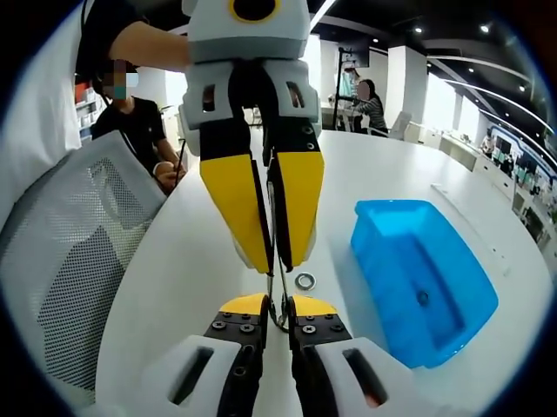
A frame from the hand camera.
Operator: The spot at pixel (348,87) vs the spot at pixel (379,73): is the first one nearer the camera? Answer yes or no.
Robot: yes
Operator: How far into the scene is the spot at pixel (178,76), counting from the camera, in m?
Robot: 2.92 meters
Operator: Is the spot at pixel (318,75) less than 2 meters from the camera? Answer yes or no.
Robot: no
